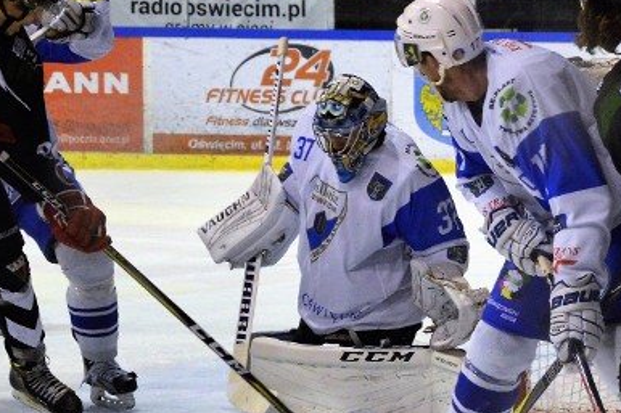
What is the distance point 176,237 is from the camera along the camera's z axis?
13.7 m

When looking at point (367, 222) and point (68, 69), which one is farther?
point (68, 69)

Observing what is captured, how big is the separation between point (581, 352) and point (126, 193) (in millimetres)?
10371

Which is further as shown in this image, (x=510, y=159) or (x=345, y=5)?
(x=345, y=5)

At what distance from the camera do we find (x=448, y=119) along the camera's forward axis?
21.1ft

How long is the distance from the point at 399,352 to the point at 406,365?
1.3 inches

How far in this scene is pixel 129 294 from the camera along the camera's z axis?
11568 mm

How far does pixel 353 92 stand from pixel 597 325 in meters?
2.21

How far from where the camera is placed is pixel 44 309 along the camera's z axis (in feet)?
36.4

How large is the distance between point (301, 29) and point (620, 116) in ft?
42.3

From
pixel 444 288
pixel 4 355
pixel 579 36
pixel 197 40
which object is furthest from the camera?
pixel 197 40

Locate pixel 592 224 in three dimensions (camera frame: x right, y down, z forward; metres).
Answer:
(0.48, 0.03, 5.70)

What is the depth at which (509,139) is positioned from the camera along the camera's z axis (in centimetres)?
591

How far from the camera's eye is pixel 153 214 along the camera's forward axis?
1485cm

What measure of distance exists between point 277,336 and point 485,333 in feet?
6.99

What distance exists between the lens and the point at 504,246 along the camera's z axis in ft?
20.4

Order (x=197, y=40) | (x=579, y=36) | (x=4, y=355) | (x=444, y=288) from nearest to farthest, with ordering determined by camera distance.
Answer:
(x=579, y=36) < (x=444, y=288) < (x=4, y=355) < (x=197, y=40)

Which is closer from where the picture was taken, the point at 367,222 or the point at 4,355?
the point at 367,222

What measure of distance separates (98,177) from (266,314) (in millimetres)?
6368

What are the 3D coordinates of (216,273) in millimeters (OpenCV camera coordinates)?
(-338, 243, 12172)

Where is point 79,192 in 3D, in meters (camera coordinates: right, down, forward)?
(-0.56, -0.04, 8.26)

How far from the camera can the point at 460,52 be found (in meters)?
6.09

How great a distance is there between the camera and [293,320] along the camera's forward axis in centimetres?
1067
